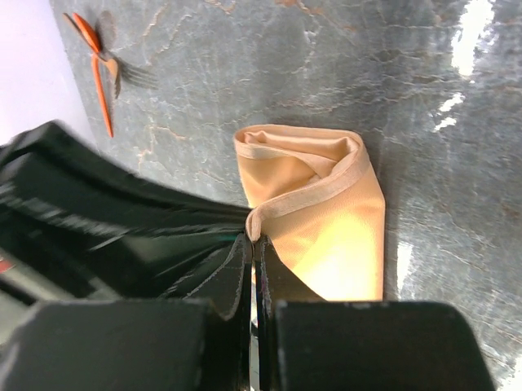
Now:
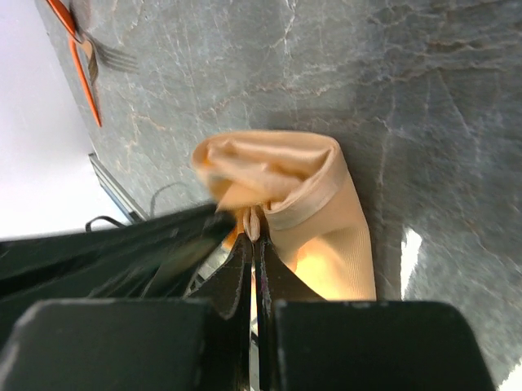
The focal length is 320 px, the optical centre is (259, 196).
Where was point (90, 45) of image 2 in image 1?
[116, 63]
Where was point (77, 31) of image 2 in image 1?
[101, 50]
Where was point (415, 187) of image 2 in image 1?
[404, 181]
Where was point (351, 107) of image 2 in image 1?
[356, 120]
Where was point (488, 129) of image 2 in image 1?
[454, 136]
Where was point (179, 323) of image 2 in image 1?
on the gripper
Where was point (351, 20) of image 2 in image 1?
[358, 57]
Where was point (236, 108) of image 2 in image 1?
[257, 120]
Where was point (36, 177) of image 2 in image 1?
hidden
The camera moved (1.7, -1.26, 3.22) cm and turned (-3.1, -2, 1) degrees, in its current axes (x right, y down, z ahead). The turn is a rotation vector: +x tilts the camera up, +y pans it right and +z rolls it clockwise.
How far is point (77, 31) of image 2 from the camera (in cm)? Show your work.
Match in image 1: (101, 50)
Lens distortion: small
Corrected for the turn = (101, 50) rotated by (3.1, 2, -1) degrees = (108, 34)
Parallax in x = 108 - 77 = 31 px
Pixels from centre = 108 - 259 = -151 px
Depth = (focal length * move right - pixels from centre * move ahead) / parallax = (320 * 1.7 - (-151) * 3.22) / 31 = (544 - (-486.22)) / 31 = 1030.22 / 31 = 33.2 cm
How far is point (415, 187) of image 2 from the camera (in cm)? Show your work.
Match in image 1: (404, 181)
Lens distortion: small
Corrected for the turn = (404, 181) rotated by (3.1, 2, -1) degrees = (418, 161)
Parallax in y = 161 - 187 = -26 px
Pixels from centre = 161 - 196 = -35 px
Depth = (focal length * move down - pixels from centre * move ahead) / parallax = (320 * (-1.26) - (-35) * 3.22) / (-26) = (-403.2 - (-112.7)) / (-26) = -290.5 / (-26) = 11.2 cm
